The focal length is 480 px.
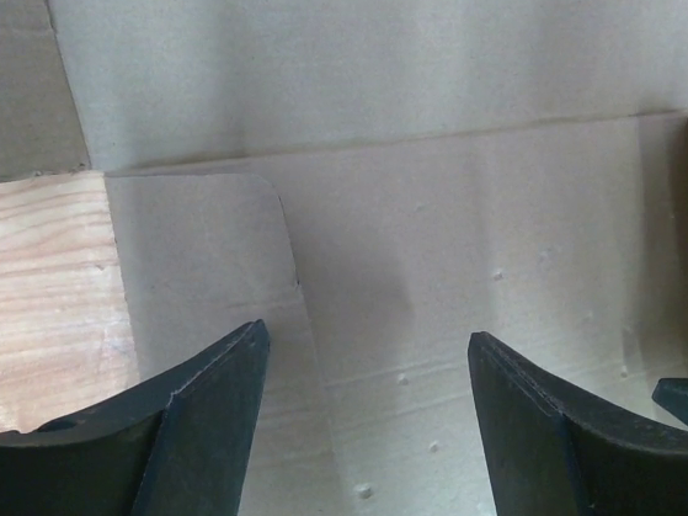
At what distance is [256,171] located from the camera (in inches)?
6.80

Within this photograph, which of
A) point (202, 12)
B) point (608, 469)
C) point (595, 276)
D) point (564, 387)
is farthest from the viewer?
point (595, 276)

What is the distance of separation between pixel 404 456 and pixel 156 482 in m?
0.145

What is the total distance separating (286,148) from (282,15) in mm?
44

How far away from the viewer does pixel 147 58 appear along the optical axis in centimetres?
15.9

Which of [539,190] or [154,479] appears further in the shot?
[539,190]

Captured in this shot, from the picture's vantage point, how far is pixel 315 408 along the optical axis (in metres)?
0.189

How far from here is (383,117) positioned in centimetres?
18.1

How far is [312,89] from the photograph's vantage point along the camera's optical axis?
0.173 metres

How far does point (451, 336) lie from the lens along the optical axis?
0.660ft

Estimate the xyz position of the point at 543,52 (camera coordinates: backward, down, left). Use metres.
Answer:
(-0.193, -0.083, -0.081)

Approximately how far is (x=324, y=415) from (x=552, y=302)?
113 millimetres

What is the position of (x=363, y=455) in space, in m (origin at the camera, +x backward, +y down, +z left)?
(-0.197, 0.082, -0.008)

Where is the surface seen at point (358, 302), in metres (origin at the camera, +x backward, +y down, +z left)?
(-0.190, 0.018, -0.006)

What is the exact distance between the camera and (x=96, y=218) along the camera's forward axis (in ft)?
0.536

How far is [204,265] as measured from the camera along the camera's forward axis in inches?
6.84

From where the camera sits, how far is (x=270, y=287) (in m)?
0.180

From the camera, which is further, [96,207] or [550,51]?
[550,51]

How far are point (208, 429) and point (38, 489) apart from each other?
0.049m

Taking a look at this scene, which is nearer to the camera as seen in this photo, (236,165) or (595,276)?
(236,165)

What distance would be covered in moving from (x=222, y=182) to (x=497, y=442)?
0.121 m

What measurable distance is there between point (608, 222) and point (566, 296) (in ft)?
0.130

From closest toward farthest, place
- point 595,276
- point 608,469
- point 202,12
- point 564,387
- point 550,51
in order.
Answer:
point 608,469 → point 564,387 → point 202,12 → point 550,51 → point 595,276
